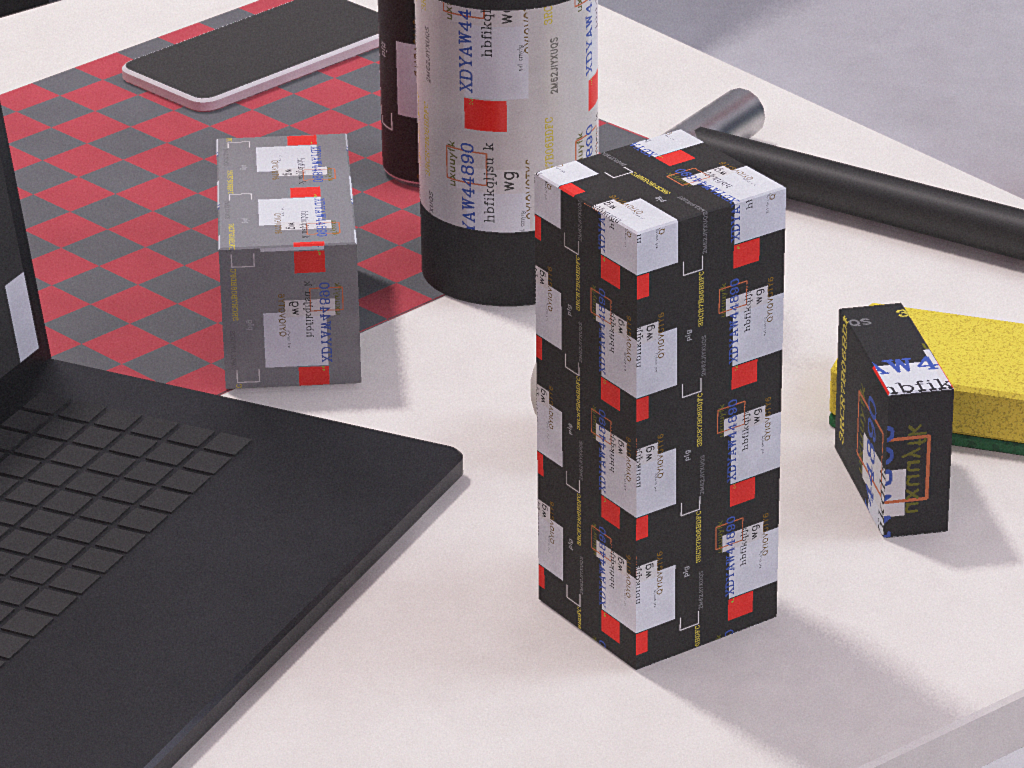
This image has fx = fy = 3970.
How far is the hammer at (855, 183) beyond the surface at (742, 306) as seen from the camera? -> Roughly 0.41 meters.
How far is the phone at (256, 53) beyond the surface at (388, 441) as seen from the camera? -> Roughly 0.41 meters.
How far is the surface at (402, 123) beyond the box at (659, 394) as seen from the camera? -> Roughly 0.46 meters.
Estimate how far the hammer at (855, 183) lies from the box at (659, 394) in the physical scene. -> Roughly 0.45 meters.
